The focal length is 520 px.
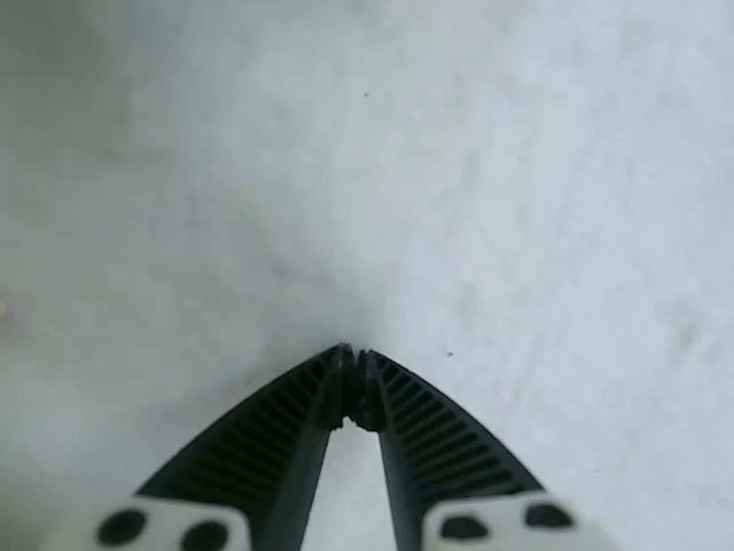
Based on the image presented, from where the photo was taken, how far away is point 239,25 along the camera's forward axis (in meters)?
0.113

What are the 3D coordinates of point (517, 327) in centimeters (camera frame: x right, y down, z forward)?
(3.8, 1.4, 13.9)

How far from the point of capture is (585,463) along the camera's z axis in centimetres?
14.8

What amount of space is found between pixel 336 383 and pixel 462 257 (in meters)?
0.047

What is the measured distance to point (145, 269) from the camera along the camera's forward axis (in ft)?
0.391

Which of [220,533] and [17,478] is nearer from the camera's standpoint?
[220,533]

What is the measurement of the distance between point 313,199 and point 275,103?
23mm

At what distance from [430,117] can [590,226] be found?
0.170 feet

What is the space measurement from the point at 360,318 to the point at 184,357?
1.71 inches

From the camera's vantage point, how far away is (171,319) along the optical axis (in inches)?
4.81

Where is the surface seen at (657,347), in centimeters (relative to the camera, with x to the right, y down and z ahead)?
(7.8, 2.0, 14.4)

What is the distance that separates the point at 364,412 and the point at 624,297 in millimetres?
80

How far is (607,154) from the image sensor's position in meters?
0.134

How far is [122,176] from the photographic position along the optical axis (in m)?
0.115

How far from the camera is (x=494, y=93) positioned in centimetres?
12.6

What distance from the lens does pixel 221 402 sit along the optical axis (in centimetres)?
12.8

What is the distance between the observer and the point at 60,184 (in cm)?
11.3

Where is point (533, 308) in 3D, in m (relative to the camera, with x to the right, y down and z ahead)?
(0.042, 0.009, 0.139)

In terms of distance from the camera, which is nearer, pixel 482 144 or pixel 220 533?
pixel 220 533

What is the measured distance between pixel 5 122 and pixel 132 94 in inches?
1.02
